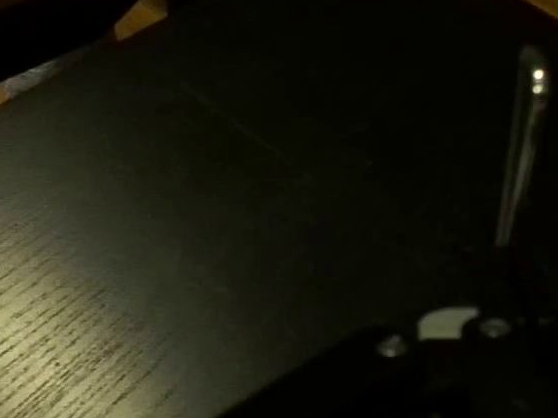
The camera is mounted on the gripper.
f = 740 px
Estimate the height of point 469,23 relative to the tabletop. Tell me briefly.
Relative to the tabletop, the height of point 469,23 is 0.0 centimeters.
